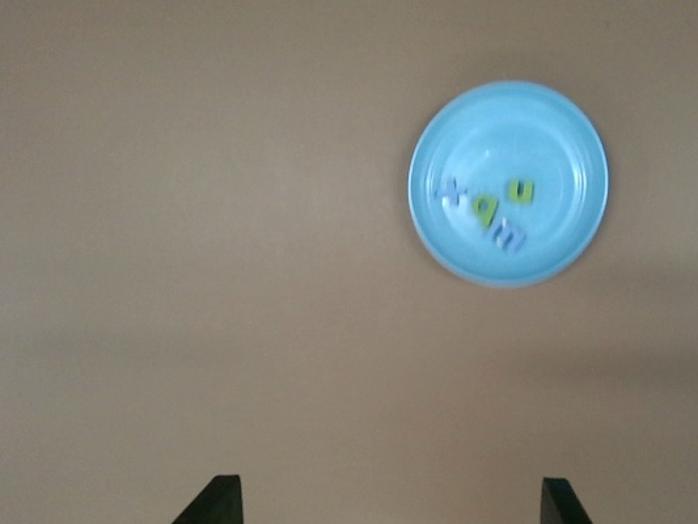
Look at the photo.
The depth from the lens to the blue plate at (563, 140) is 20.0 inches.
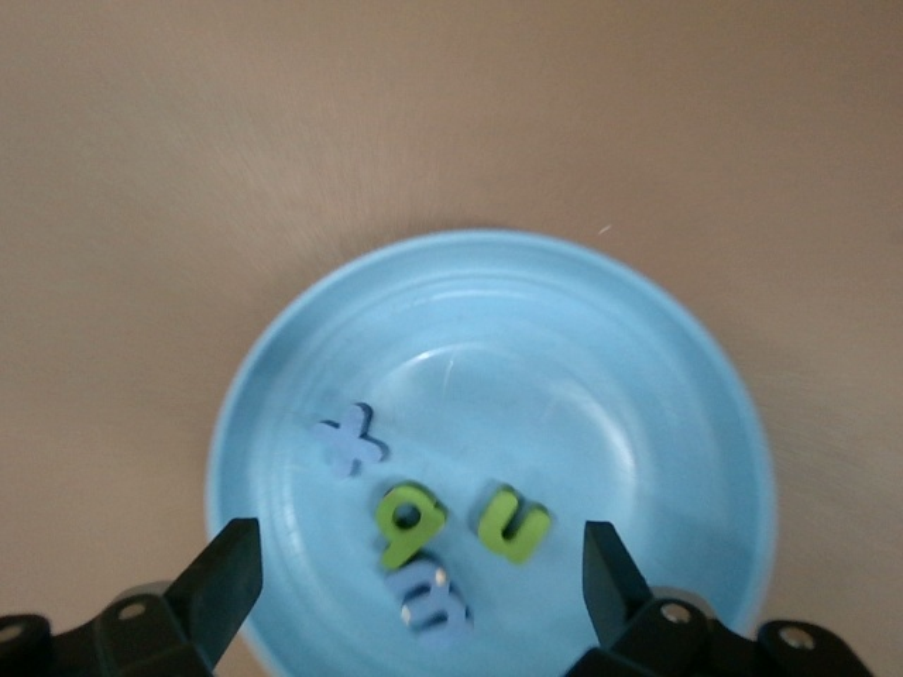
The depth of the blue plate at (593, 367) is 8.0 inches.
